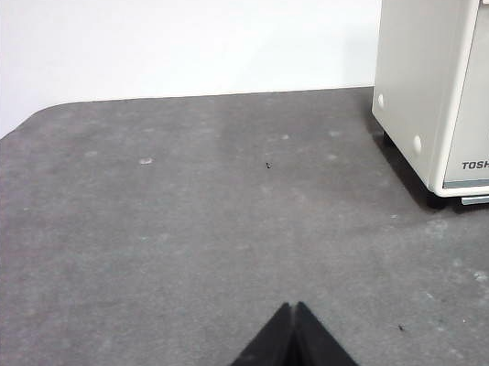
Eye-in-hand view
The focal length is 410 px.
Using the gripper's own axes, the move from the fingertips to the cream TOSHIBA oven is 14 cm right, 4 cm up and 22 cm forward.
